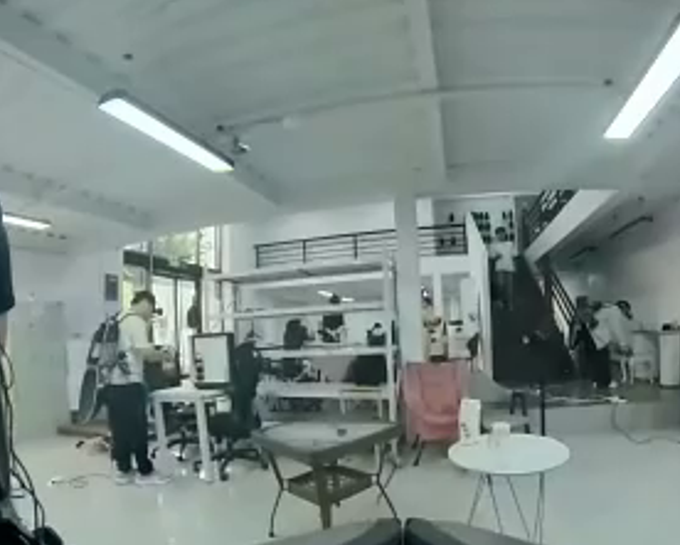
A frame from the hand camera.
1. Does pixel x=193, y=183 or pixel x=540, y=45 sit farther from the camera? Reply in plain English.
Comparing pixel x=193, y=183 with pixel x=540, y=45, the object at greater depth is pixel x=193, y=183.
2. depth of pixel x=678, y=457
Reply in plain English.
From the viewpoint of this photo, pixel x=678, y=457 is 212 centimetres away.
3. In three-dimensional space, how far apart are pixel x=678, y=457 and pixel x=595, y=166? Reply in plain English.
Going straight from pixel x=678, y=457 to pixel x=595, y=166 covers 303 centimetres.
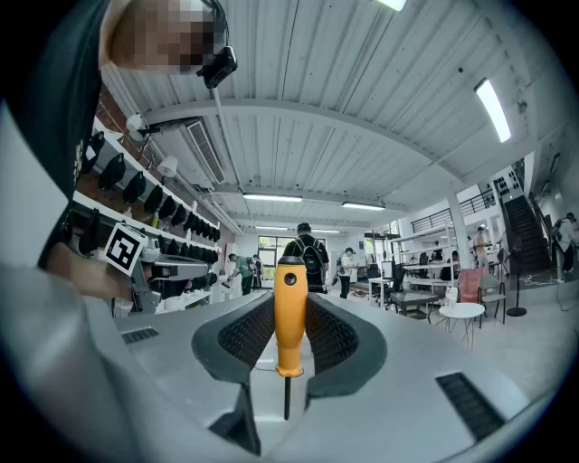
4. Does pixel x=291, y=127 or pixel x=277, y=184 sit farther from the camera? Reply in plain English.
Comparing pixel x=291, y=127 with pixel x=277, y=184, the object at greater depth is pixel x=277, y=184.
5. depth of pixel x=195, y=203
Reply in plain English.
From the viewpoint of this photo, pixel x=195, y=203 is 180 centimetres away.
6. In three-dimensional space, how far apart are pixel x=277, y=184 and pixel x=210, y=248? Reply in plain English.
Going straight from pixel x=277, y=184 to pixel x=210, y=248 covers 195 centimetres.
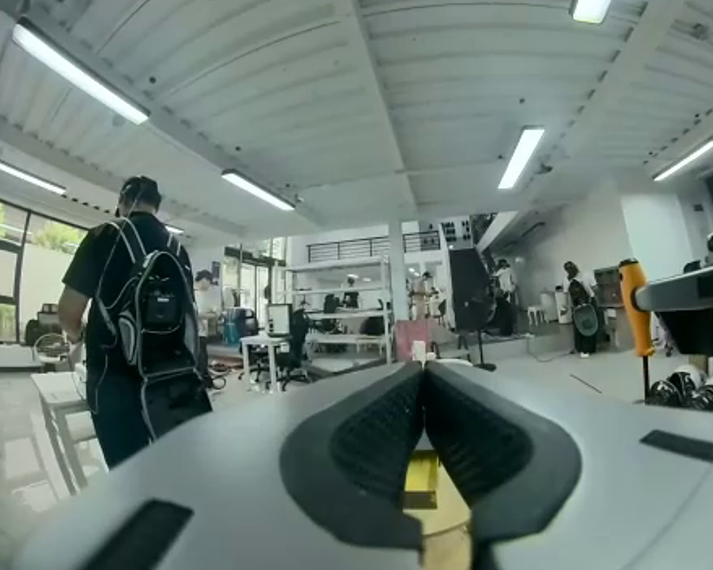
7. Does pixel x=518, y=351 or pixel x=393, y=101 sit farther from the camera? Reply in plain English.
Comparing pixel x=518, y=351 with pixel x=393, y=101, the object at greater depth is pixel x=518, y=351.
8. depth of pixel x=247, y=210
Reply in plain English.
From the viewpoint of this photo, pixel x=247, y=210 is 448 centimetres away.
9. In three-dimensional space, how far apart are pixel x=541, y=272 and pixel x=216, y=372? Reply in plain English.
Going straight from pixel x=541, y=272 to pixel x=216, y=372 covers 736 centimetres.
